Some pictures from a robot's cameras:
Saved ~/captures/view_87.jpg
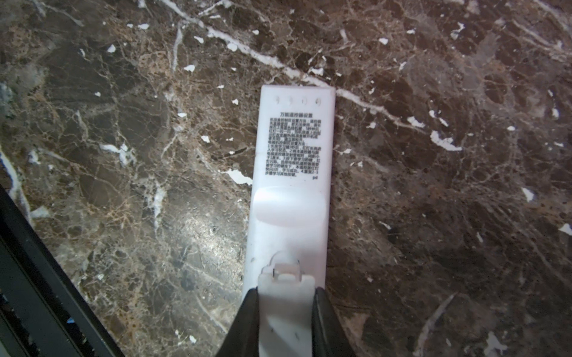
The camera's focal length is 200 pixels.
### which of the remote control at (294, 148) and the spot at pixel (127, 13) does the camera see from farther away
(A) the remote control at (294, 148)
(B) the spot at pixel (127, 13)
(B) the spot at pixel (127, 13)

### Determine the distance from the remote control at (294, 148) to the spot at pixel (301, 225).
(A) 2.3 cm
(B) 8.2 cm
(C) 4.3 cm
(C) 4.3 cm

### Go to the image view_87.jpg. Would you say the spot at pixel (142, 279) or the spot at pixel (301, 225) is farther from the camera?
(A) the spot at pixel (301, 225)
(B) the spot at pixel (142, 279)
(B) the spot at pixel (142, 279)

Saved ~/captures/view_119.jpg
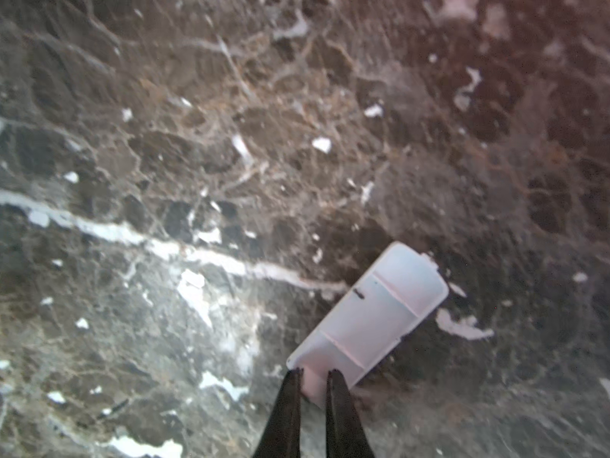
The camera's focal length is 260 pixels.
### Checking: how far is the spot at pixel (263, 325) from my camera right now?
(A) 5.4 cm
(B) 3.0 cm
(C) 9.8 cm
(C) 9.8 cm

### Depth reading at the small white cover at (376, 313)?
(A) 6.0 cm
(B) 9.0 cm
(B) 9.0 cm

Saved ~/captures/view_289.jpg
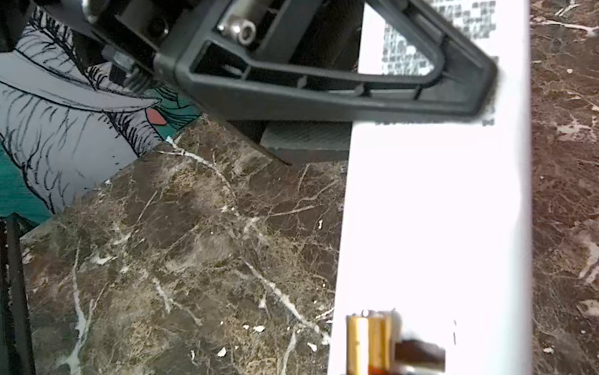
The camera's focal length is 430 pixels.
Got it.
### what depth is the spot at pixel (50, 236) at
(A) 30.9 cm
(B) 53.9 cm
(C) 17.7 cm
(B) 53.9 cm

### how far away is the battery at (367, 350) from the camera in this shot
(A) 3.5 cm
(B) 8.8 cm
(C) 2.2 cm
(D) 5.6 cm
(B) 8.8 cm

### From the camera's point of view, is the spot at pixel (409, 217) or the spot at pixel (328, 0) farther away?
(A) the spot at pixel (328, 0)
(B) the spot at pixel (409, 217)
(A) the spot at pixel (328, 0)

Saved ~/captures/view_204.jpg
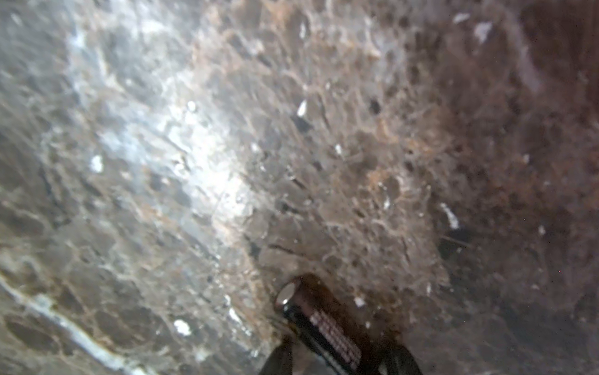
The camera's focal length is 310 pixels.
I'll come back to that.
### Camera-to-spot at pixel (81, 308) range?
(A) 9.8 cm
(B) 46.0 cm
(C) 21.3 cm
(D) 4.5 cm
(A) 9.8 cm

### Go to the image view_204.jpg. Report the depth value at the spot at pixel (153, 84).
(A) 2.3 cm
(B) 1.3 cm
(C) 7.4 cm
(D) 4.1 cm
(C) 7.4 cm

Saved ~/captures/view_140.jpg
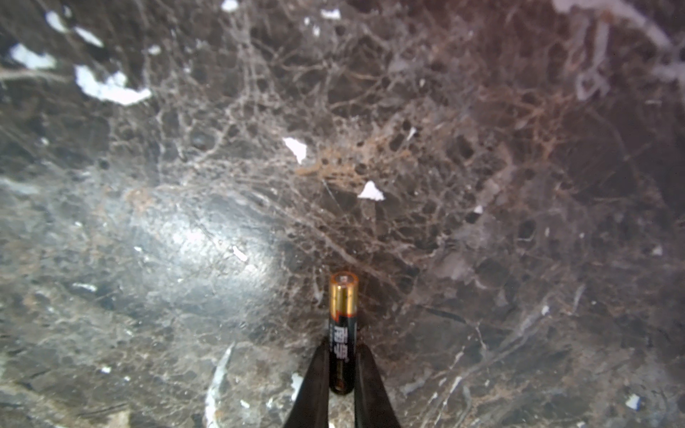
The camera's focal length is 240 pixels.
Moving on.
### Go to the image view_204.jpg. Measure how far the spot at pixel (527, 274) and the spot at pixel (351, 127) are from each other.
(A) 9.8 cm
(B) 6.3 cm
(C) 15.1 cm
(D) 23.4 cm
(B) 6.3 cm

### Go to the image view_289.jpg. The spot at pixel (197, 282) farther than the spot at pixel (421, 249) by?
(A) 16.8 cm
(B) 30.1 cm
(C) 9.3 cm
(B) 30.1 cm

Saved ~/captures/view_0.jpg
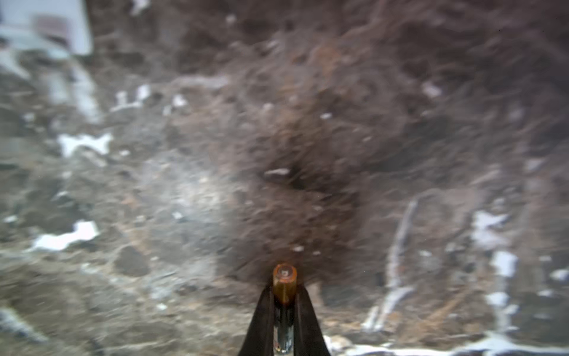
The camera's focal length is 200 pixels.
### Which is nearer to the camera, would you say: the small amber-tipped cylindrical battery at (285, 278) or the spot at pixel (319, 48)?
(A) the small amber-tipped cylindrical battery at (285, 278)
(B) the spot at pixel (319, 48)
(B) the spot at pixel (319, 48)

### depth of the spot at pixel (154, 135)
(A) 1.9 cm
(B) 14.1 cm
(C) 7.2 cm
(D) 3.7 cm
(C) 7.2 cm

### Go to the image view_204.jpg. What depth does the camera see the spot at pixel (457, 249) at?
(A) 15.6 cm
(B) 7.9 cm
(B) 7.9 cm

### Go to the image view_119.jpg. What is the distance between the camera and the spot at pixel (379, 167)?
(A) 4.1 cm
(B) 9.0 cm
(B) 9.0 cm

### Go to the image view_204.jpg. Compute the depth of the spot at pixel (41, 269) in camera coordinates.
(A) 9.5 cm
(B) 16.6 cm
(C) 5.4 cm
(A) 9.5 cm

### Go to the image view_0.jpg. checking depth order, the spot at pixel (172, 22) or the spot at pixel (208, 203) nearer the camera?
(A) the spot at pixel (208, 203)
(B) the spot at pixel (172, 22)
(B) the spot at pixel (172, 22)

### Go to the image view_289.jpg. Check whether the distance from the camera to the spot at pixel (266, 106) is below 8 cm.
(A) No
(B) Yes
(A) No

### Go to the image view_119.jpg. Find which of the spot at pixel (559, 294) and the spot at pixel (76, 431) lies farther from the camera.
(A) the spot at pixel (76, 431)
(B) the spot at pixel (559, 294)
(A) the spot at pixel (76, 431)

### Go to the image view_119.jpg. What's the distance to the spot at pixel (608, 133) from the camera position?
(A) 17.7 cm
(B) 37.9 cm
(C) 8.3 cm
(C) 8.3 cm

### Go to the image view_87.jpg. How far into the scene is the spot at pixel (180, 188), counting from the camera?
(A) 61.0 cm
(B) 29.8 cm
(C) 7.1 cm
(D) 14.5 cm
(D) 14.5 cm

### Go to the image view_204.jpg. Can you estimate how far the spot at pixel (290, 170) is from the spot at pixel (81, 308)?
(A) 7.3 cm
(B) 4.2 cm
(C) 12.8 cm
(A) 7.3 cm

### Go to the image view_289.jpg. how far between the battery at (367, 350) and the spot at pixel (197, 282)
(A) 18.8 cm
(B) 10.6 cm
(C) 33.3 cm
(C) 33.3 cm

